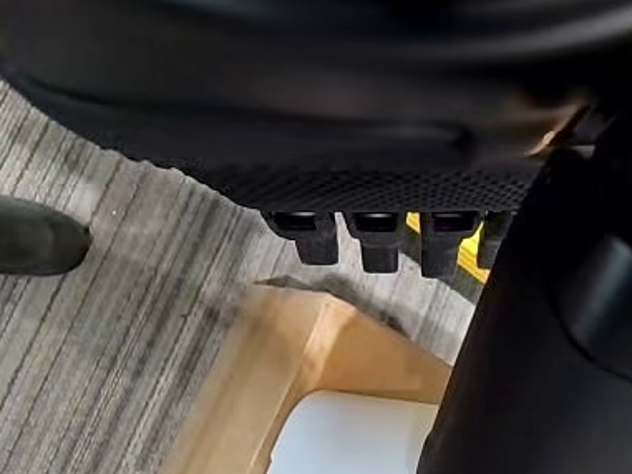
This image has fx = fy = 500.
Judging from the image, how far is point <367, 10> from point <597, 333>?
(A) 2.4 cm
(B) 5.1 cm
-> (B) 5.1 cm
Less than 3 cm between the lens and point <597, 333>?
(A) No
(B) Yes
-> (A) No
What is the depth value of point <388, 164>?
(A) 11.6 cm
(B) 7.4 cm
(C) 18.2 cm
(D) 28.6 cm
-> (B) 7.4 cm
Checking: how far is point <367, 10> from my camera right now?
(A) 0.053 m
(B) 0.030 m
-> (A) 0.053 m
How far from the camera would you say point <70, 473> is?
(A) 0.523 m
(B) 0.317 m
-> (A) 0.523 m
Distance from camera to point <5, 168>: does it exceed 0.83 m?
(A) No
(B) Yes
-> (A) No
